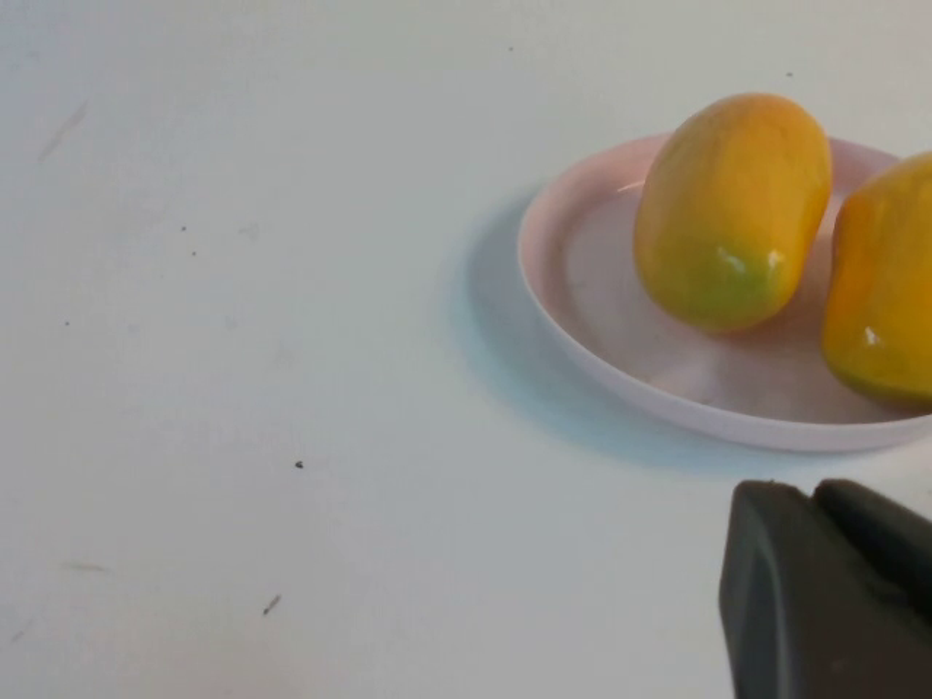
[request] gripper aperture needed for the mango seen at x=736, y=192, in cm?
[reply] The mango seen at x=736, y=192 measures 6.3 centimeters across.
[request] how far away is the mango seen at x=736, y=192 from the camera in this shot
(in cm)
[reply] The depth of the mango seen at x=736, y=192 is 28.7 centimeters.
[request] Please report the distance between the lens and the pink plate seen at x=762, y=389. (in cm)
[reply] The estimated depth of the pink plate seen at x=762, y=389 from the camera is 30.5 centimeters.
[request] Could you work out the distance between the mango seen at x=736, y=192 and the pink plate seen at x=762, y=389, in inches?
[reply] The distance of the mango seen at x=736, y=192 from the pink plate seen at x=762, y=389 is about 2.7 inches.
